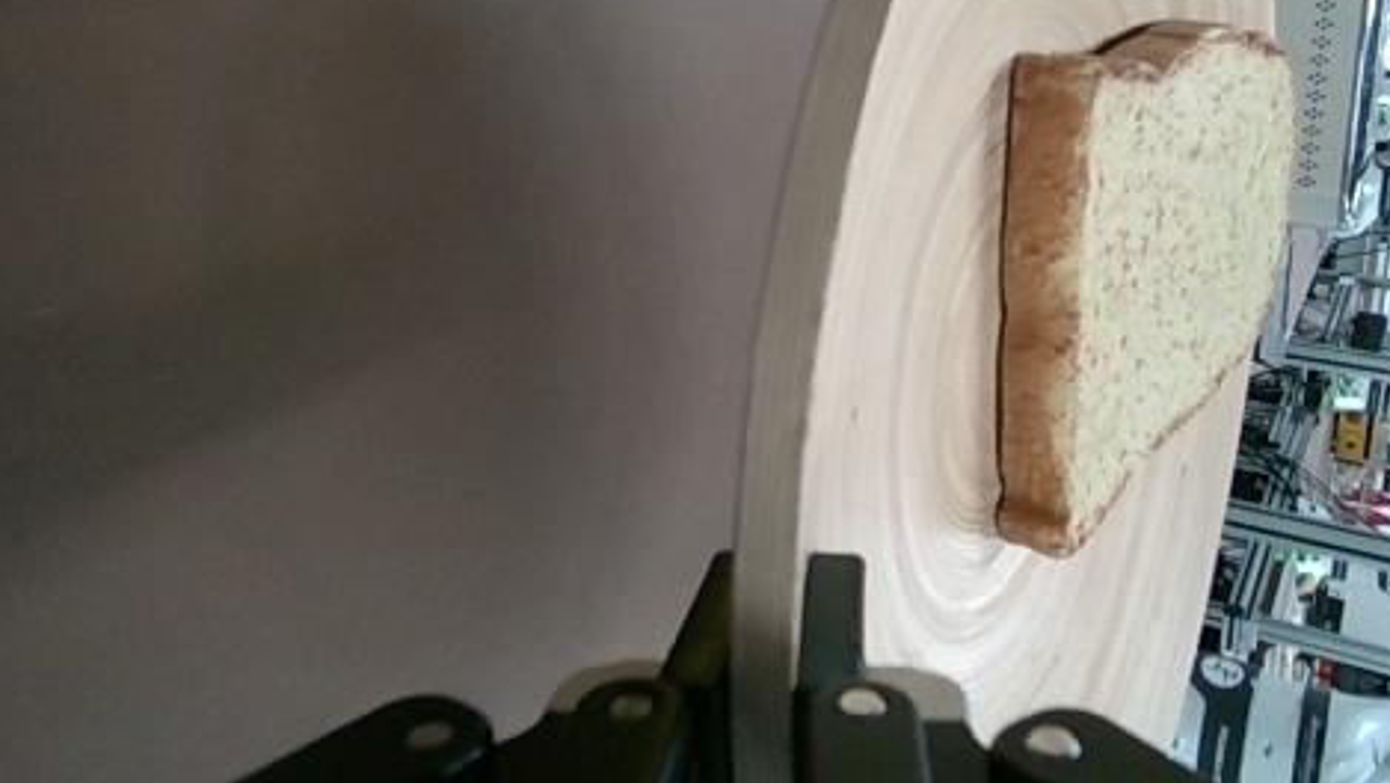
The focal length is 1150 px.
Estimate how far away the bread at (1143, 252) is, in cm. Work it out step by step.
Real size ~ 11.0 cm
Opposite edges: (1131, 477), (1157, 24)
Apparent size = sqrt((1157 - 1131)**2 + (477 - 24)**2) = 454 px
Distance = focal length * real size / apparent size = 1150 * 11.0 / 454 = 27.9 cm
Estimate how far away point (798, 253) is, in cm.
13.0
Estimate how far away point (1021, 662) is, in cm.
26.8
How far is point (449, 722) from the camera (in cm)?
11.2
